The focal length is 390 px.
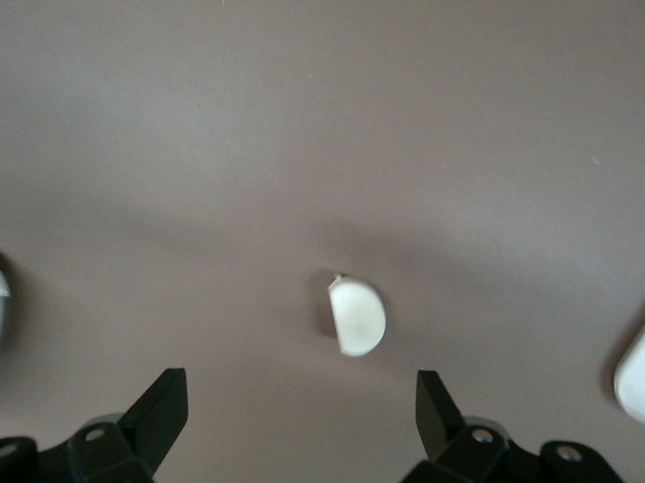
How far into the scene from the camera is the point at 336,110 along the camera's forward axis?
330 mm

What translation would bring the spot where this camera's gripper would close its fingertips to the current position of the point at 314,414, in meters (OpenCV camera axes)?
(0.000, 0.099, 0.209)

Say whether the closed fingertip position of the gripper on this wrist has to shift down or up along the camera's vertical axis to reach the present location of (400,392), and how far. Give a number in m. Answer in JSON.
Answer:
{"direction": "down", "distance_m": 0.079}

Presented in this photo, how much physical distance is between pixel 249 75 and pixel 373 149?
120 mm

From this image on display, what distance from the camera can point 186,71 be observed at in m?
0.321

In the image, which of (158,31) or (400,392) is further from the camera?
(400,392)

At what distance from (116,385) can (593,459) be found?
1.251ft

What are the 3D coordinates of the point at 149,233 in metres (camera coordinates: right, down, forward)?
(-0.154, -0.010, 0.341)

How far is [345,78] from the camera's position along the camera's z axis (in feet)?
1.069

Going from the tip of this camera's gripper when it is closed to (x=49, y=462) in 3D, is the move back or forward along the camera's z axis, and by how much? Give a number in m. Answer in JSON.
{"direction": "back", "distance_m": 0.064}

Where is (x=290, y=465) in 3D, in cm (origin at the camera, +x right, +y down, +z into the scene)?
(-3.4, 21.5, 38.0)

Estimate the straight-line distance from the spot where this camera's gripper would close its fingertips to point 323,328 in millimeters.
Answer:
196

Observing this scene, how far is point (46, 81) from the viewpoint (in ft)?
1.044

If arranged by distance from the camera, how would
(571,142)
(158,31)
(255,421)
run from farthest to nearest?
(255,421), (571,142), (158,31)

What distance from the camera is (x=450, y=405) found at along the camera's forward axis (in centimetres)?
12.3

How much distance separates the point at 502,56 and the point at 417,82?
7.5 cm

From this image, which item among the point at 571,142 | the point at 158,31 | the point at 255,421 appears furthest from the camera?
the point at 255,421

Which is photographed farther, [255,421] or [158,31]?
[255,421]

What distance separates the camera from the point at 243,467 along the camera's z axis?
0.379 metres

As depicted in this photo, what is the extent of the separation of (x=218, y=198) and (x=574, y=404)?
1.288 ft

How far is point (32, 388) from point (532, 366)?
0.471 meters

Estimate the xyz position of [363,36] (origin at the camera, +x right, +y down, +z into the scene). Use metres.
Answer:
(0.031, -0.173, 0.321)

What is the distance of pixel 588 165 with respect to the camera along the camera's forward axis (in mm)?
344

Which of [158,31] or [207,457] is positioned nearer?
[158,31]

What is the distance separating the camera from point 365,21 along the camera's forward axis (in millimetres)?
319

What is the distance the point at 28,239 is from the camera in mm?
338

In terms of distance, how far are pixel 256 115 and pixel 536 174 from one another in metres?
0.250
